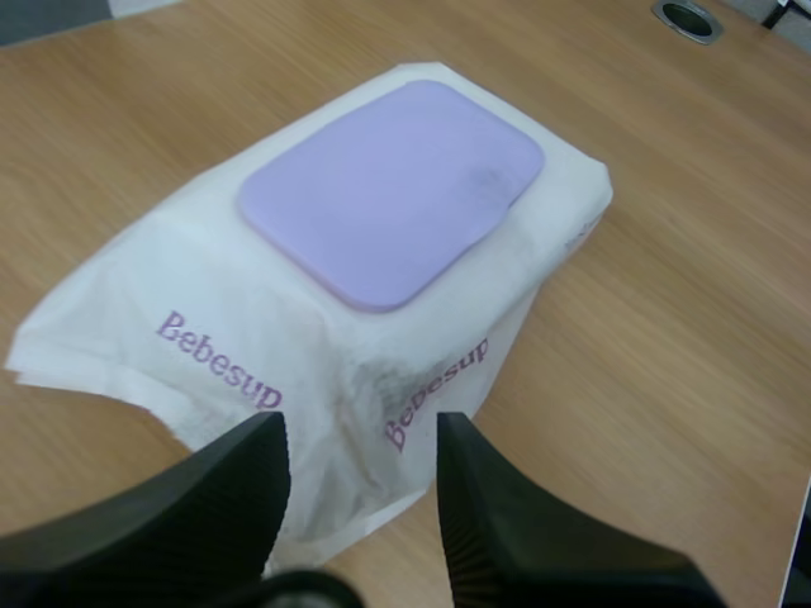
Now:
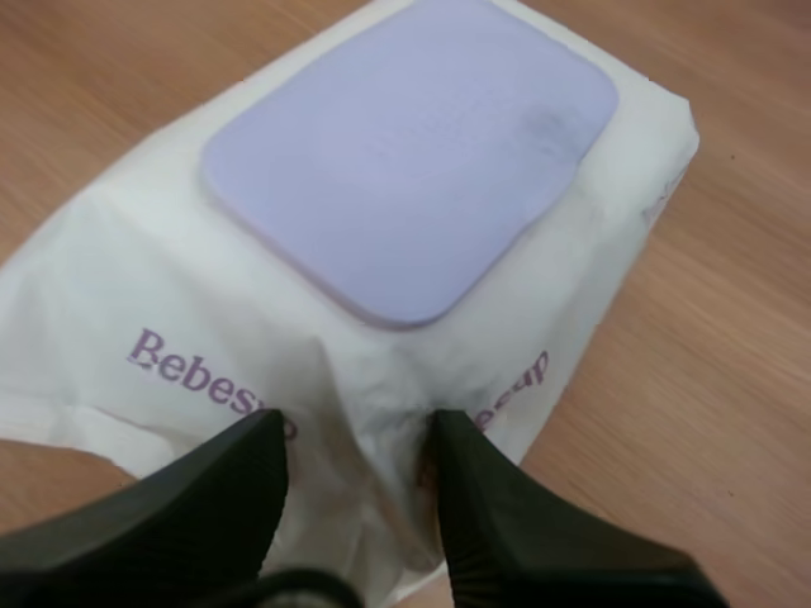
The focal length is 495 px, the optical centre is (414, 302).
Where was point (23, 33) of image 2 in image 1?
[93, 76]
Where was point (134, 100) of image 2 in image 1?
[176, 136]
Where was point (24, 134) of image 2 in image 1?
[87, 158]
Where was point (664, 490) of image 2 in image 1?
[575, 487]
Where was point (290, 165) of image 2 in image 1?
[297, 207]
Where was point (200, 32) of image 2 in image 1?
[234, 83]
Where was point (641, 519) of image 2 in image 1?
hidden
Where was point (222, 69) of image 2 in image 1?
[249, 115]
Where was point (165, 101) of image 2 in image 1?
[200, 139]
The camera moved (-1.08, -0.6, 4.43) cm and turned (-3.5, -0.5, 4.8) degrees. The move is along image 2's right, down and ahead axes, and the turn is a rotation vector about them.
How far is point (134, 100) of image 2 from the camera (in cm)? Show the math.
In image 1: (176, 136)
Lens distortion: small
Corrected for the turn = (176, 136) rotated by (3.5, 0.5, -4.8) degrees = (162, 123)
Shift in x = 162 - 134 = 28 px
Pixels from centre = 162 - 414 = -252 px
Depth = (focal length * move right - pixels from centre * move ahead) / shift = (495 * (-1.08) - (-252) * 4.43) / 28 = (-534.6 - (-1116.36)) / 28 = 581.76 / 28 = 20.8 cm
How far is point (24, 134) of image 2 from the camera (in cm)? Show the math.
In image 1: (87, 158)
Lens distortion: small
Corrected for the turn = (87, 158) rotated by (3.5, 0.5, -4.8) degrees = (75, 154)
Shift in x = 75 - 24 = 51 px
Pixels from centre = 75 - 414 = -339 px
Depth = (focal length * move right - pixels from centre * move ahead) / shift = (495 * (-1.08) - (-339) * 4.43) / 51 = (-534.6 - (-1501.77)) / 51 = 967.17 / 51 = 19.0 cm
